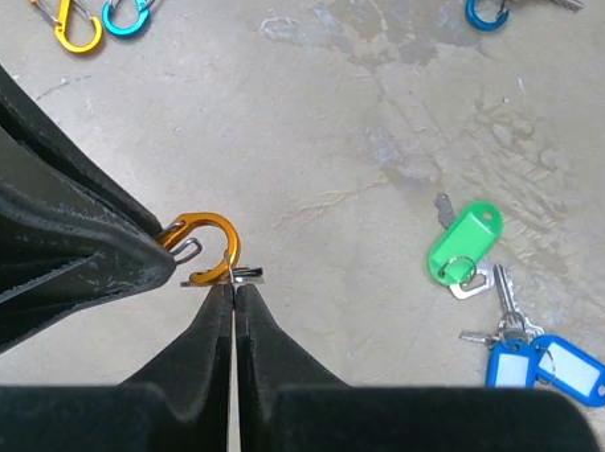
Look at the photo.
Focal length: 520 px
**Question:** Along the image's horizontal, which way should someone push the orange clip near x=60, y=21 to move it toward the green-tagged key near x=474, y=231, right or left?
**Answer:** Right

**Question:** If the wrist camera were rolled a full turn about its viewing axis before the shot, which side of the orange clip near x=60, y=21 would the green-tagged key near x=474, y=231 appear on, right or left?
**Answer:** Right

**Question:** Were the blue clip near x=142, y=1 exchanged with an item placed at the very middle of the picture, in which direction, right or left, would the blue clip near x=142, y=1 be carried?
**Answer:** Right

